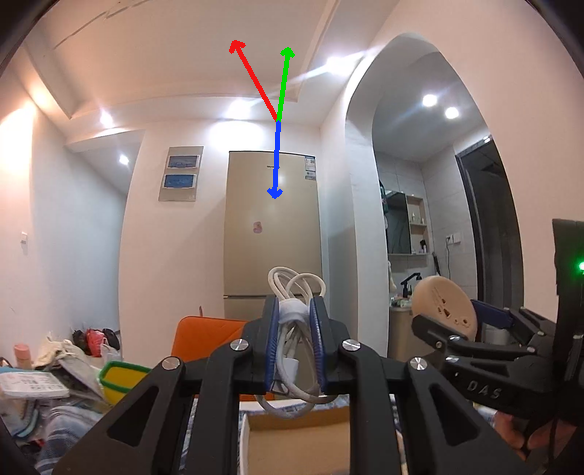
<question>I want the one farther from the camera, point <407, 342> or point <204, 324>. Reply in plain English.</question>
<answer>Comparing how far point <407, 342> and point <204, 324> are from the camera, the farther is point <407, 342>.</answer>
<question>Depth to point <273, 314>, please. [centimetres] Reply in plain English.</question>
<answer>The depth at point <273, 314> is 10 centimetres.</answer>
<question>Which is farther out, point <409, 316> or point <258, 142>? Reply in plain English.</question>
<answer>Given point <409, 316> and point <258, 142>, the farther one from the lens is point <258, 142>.</answer>
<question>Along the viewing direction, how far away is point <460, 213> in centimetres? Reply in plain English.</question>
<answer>Point <460, 213> has a depth from the camera of 170 centimetres.</answer>
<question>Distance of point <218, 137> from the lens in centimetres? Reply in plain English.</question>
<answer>As far as I can tell, point <218, 137> is 176 centimetres from the camera.</answer>
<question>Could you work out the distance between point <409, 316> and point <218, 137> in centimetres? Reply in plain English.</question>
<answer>Taking depth into account, point <409, 316> and point <218, 137> are 210 centimetres apart.</answer>
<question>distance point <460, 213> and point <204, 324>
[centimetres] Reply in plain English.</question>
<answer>Point <460, 213> and point <204, 324> are 224 centimetres apart.</answer>
